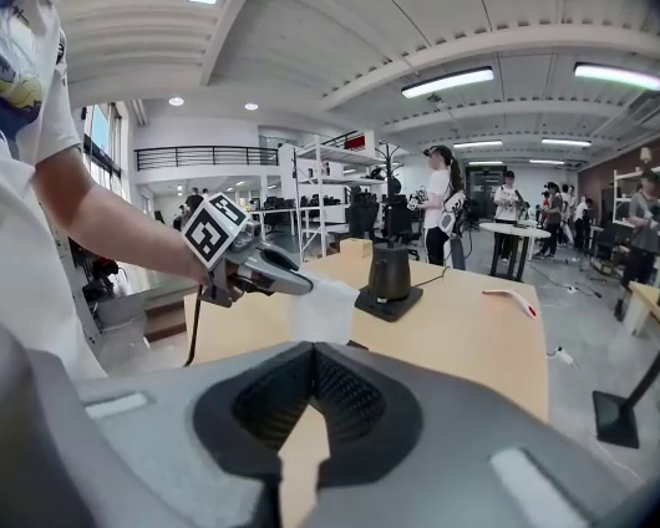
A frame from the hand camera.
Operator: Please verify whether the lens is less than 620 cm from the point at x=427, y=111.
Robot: yes
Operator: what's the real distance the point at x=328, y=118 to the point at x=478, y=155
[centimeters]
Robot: Approximately 527.8 cm.
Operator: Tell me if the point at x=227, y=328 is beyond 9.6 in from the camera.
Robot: yes
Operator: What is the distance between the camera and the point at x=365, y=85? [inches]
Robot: Its depth is about 75.6 in.
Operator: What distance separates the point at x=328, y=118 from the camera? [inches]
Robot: About 111.4 in.
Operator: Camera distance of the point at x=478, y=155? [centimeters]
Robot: It's about 468.5 cm away.
